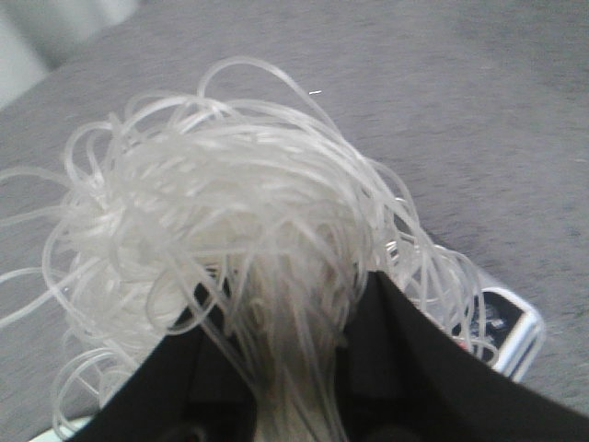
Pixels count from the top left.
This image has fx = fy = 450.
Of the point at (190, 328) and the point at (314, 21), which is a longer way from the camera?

point at (314, 21)

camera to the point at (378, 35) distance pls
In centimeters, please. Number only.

47.2

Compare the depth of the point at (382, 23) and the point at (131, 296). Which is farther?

point at (382, 23)

